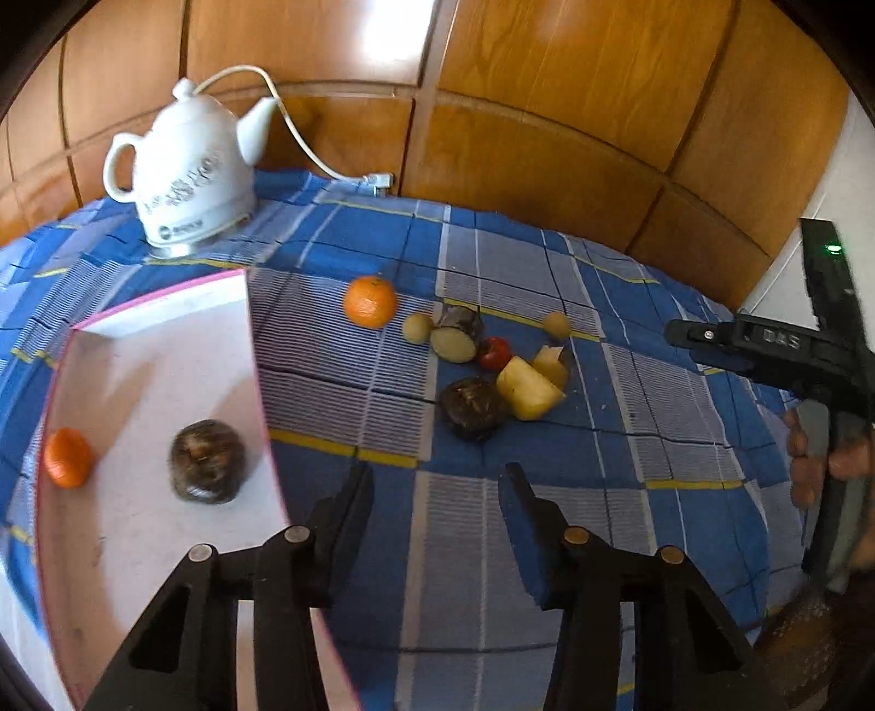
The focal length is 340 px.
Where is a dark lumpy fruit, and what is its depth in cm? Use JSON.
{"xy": [208, 455], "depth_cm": 14.2}
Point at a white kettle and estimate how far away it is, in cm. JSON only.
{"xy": [196, 159], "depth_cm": 21.0}
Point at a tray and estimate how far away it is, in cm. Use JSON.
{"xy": [150, 366], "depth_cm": 18.9}
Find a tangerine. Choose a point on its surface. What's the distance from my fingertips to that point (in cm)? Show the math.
Where the fingertips would meet: at (434, 469), depth ≈ 13.1 cm
Tangerine: at (369, 299), depth ≈ 23.6 cm
Forward = object depth - fingertip depth = 23.6 - 13.1 = 10.5 cm
Right of the fingertips ≈ -4.7 cm
Down from the fingertips ≈ -9.4 cm
Total distance = √(forward² + right² + down²) = √(10.5² + (-4.7)² + (-9.4)²) = 14.9 cm
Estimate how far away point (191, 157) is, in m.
0.206
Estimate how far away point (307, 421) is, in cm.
19.8
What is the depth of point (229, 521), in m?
0.147
